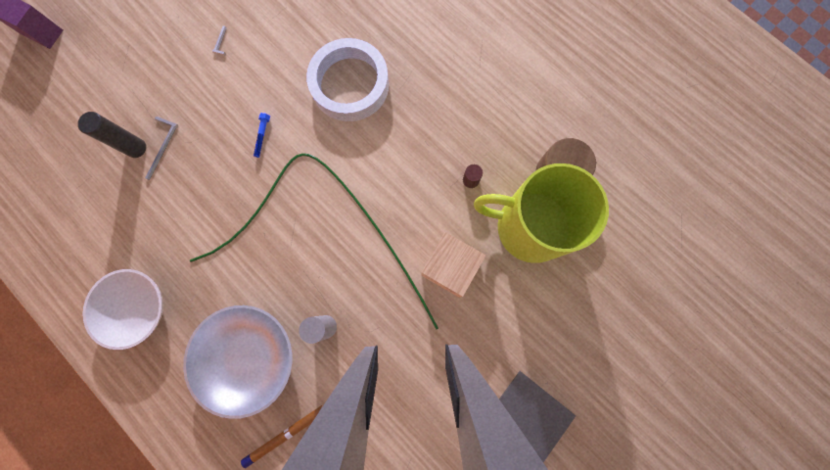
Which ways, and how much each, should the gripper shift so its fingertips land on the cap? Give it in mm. Right 73 millimetres; up 59 millimetres; forward 350 millimetres
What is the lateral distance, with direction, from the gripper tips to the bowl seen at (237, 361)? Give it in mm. Left 199 millimetres
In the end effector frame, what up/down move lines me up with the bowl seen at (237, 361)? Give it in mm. Down 153 millimetres
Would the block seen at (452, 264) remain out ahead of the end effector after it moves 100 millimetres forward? Yes
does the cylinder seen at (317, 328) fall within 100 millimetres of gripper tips No
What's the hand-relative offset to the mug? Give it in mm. Right 169 millimetres; up 13 millimetres; forward 359 millimetres
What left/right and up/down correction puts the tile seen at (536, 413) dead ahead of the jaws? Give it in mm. Right 141 millimetres; down 203 millimetres
